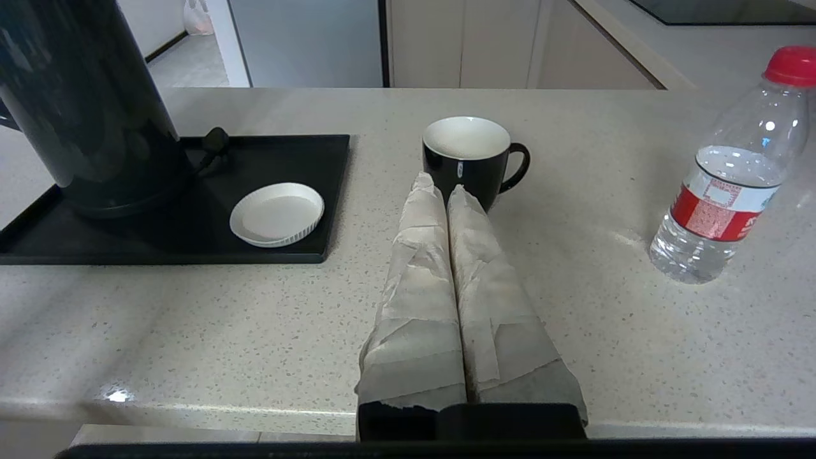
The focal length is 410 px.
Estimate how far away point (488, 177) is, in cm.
42.4
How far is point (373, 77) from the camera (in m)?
1.663
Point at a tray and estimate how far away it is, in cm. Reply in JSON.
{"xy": [176, 234], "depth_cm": 44.7}
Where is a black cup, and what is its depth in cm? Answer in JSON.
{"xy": [468, 147], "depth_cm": 46.1}
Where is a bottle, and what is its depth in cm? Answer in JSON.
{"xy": [749, 150], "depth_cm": 31.9}
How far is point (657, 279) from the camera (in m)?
0.411
